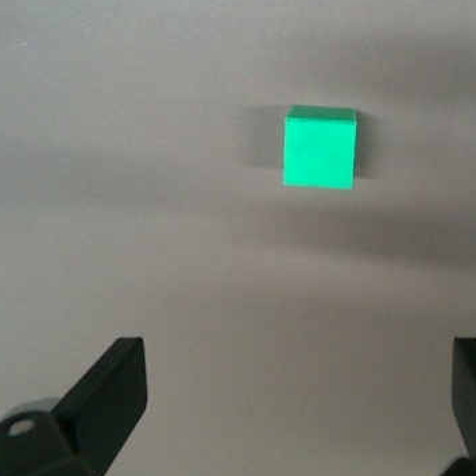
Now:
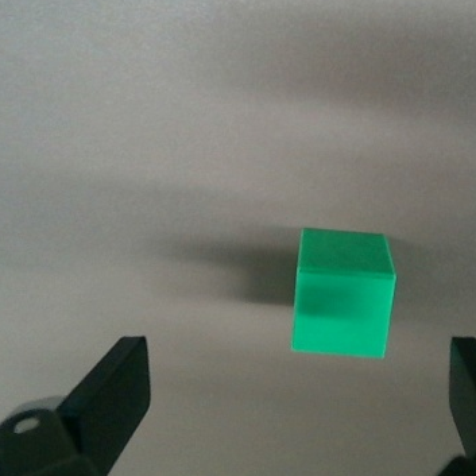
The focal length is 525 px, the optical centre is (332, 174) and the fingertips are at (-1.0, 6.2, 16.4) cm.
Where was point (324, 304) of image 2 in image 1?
[305, 146]
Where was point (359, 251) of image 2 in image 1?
[333, 113]
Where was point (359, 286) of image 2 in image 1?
[330, 131]
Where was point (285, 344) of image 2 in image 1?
[277, 189]
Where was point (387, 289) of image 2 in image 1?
[350, 132]
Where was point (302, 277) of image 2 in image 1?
[289, 125]
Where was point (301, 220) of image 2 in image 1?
[290, 99]
